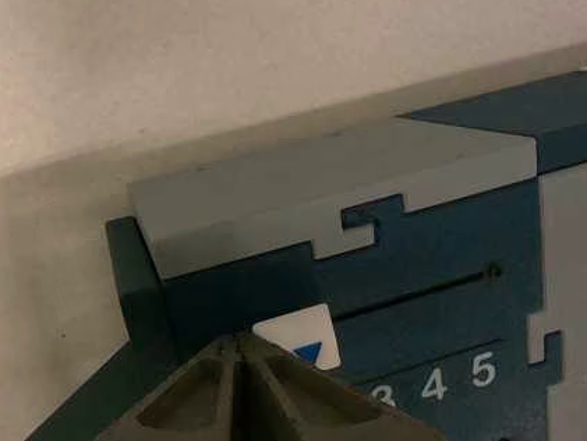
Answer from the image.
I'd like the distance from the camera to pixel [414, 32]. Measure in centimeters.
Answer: 23.7
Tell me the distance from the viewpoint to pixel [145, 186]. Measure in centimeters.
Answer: 19.4
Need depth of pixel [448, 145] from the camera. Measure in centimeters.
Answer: 17.1
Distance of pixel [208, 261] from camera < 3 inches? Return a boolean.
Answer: false
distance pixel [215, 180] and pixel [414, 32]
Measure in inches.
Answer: 4.1
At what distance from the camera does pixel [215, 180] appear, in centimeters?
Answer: 18.3
